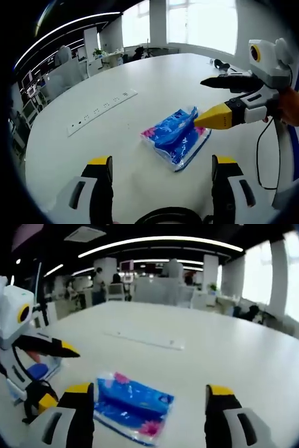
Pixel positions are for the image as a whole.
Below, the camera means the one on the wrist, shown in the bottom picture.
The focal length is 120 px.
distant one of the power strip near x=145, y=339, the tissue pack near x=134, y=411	The power strip.
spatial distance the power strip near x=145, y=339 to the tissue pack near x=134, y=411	26.4 cm.
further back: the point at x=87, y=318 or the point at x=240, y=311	The point at x=240, y=311.
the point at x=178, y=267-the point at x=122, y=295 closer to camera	The point at x=178, y=267.
